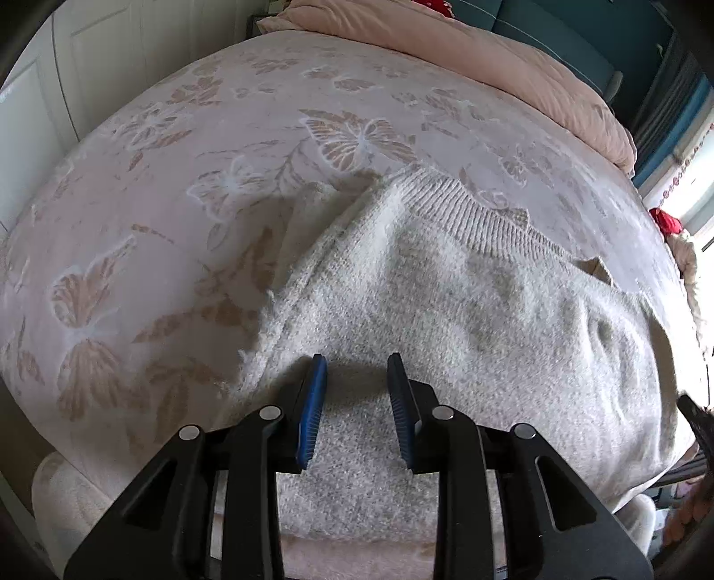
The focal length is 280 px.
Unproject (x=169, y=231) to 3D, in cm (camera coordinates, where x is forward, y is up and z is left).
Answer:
(16.3, 4.4, 13.6)

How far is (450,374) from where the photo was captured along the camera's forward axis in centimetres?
12.8

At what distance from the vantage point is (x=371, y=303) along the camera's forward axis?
5.41 inches

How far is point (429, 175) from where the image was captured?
7.93 inches

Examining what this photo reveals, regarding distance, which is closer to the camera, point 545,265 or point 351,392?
point 351,392

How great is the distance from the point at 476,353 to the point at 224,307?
146mm

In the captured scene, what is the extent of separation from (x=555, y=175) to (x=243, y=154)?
505mm

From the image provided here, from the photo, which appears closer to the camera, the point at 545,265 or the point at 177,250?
the point at 177,250

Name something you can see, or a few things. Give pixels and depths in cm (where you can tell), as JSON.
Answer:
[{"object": "cream knitted sweater", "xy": [469, 312], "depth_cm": 14.8}, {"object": "rolled pink duvet", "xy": [491, 58]}]

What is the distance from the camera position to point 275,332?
11.4 cm

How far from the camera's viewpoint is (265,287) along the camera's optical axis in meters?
0.16

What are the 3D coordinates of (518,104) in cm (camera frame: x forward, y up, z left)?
(60.4, 58.8, -51.0)

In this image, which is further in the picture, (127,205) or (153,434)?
(127,205)

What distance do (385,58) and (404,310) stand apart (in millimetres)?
674

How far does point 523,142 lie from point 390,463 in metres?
0.57

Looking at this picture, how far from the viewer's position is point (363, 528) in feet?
0.29

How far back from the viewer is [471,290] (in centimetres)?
15.6

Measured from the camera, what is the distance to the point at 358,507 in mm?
92
